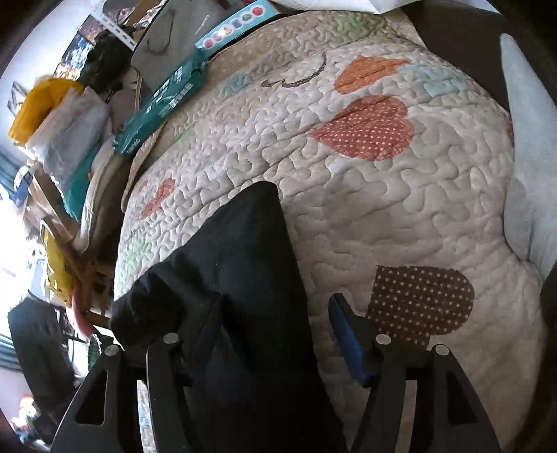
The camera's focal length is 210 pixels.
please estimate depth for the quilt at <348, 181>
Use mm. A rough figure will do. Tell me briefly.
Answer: The distance between the lens and the quilt at <348, 181> is 157mm.
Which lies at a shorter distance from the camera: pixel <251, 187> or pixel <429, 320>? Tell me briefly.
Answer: Of pixel <251, 187> and pixel <429, 320>, the one in front from the camera's view is pixel <429, 320>.
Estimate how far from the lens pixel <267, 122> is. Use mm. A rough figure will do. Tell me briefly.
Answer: Measured from the camera, pixel <267, 122> is 232mm away.
